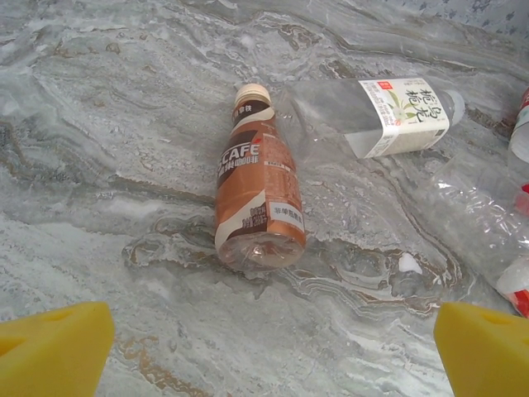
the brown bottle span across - 5.4 cm
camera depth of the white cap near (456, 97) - 32.7 cm
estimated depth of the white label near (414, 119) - 28.9 cm
